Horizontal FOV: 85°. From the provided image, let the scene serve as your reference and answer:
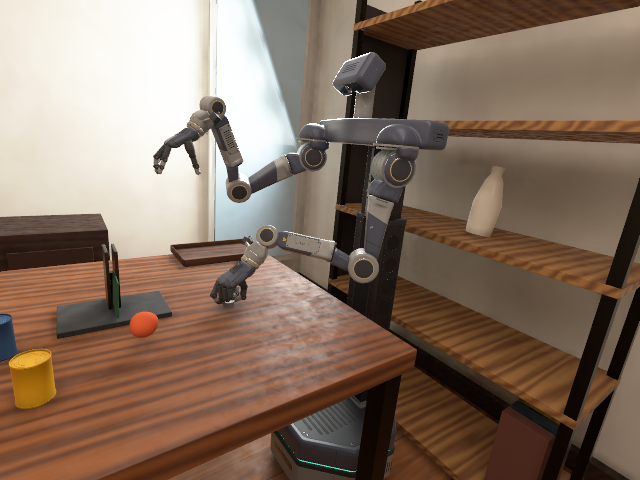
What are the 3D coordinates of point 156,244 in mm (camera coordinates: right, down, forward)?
(-1179, 32, 2522)

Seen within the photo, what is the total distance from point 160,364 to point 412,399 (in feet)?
4.739

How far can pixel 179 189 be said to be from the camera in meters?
2.514

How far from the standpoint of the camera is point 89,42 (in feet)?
6.606

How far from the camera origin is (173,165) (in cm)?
244.8

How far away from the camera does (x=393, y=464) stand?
1.488 meters

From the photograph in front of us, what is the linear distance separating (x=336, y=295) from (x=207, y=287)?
1.029m

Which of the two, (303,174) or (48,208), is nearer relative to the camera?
(48,208)

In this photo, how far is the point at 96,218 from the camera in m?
1.934

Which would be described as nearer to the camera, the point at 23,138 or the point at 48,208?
the point at 23,138

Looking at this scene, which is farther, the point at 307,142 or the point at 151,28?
the point at 151,28

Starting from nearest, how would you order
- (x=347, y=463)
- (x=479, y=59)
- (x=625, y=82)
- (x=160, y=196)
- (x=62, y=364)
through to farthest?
(x=62, y=364)
(x=347, y=463)
(x=625, y=82)
(x=479, y=59)
(x=160, y=196)

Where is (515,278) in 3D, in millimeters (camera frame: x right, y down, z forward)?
(958, 189, 1714)

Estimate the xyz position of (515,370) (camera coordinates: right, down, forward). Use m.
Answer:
(0.715, 0.477, 1.278)

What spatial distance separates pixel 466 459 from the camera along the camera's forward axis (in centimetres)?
148.5

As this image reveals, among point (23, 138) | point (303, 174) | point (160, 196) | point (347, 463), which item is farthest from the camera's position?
point (303, 174)

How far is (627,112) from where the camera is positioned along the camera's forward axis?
1326 millimetres

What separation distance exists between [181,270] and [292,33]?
2.115 m

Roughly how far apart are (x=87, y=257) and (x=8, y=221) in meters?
0.440

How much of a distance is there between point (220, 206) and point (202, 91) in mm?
808

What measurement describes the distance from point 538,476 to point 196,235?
7.876 ft

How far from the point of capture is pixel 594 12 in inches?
49.09

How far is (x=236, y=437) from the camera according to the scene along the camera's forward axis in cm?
64.5
